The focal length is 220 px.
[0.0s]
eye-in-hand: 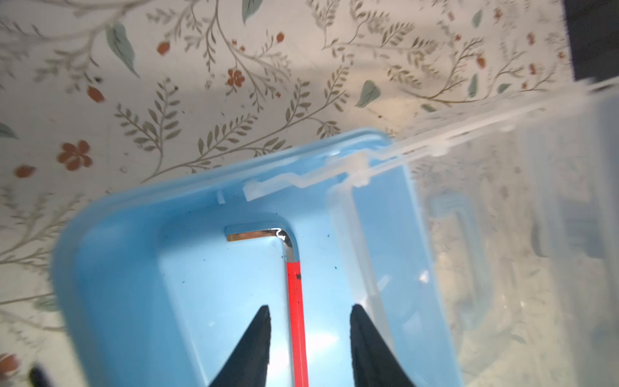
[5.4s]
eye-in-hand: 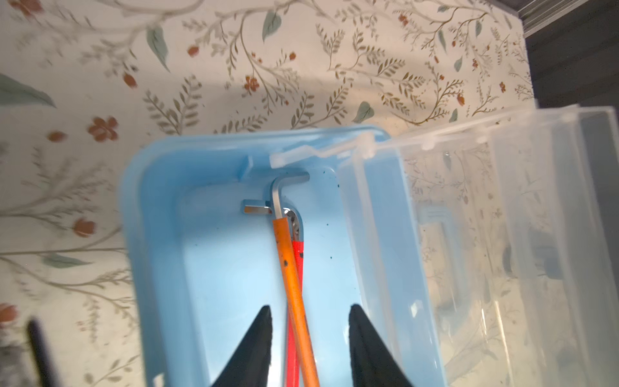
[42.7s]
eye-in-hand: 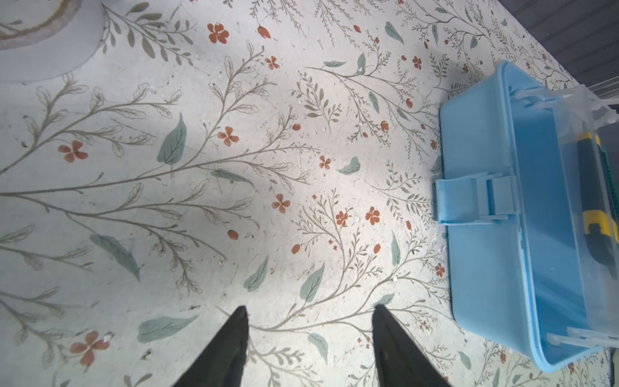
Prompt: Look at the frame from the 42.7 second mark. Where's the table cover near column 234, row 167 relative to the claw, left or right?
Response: Left

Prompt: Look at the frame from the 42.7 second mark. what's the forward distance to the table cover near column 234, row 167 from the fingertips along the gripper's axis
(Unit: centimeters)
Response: 9.4 centimeters

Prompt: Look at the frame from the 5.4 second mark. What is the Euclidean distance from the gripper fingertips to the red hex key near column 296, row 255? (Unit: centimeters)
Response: 8.3 centimeters

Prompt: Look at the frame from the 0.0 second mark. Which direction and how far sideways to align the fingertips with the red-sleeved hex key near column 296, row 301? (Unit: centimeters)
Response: 0.8 centimeters to the left

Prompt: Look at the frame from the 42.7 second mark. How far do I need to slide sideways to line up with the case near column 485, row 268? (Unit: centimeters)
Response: 17.1 centimeters to the right

